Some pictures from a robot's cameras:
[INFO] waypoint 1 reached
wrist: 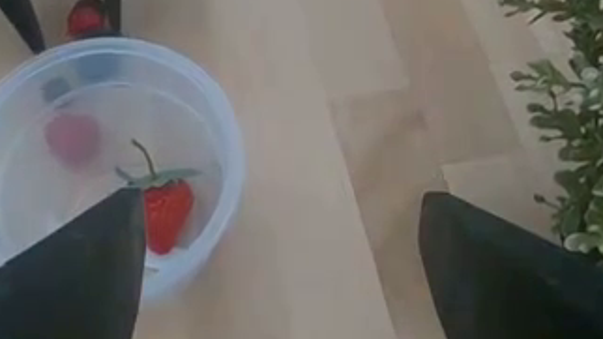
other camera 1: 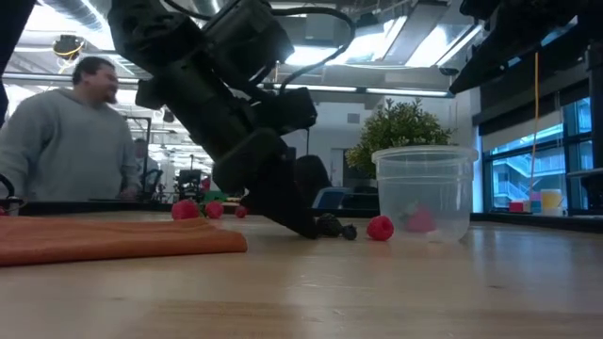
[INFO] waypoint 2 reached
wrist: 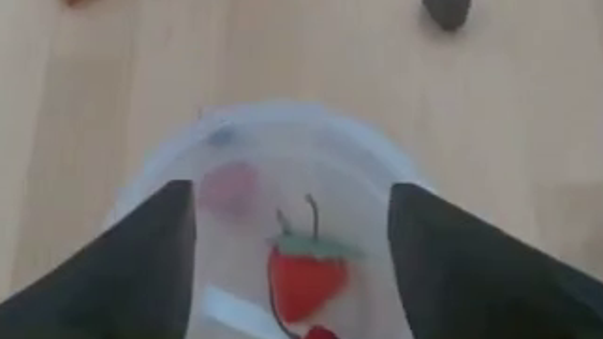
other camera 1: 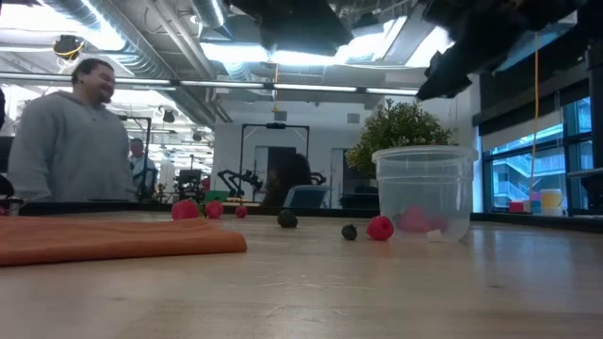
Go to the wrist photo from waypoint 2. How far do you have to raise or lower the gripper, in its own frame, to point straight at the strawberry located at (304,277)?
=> Down: 0.085 m.
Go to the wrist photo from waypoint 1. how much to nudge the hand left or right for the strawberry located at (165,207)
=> Left: 0.042 m.
